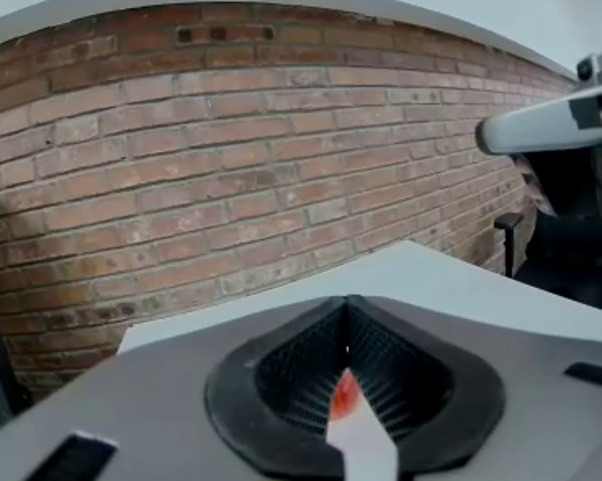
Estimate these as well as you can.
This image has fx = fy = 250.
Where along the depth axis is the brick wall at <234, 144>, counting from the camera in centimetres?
51.6
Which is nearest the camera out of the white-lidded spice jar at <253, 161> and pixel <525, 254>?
Not visible.
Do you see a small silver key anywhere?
No.
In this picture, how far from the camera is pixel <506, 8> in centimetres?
47.8
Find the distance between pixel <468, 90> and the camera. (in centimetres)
67.6
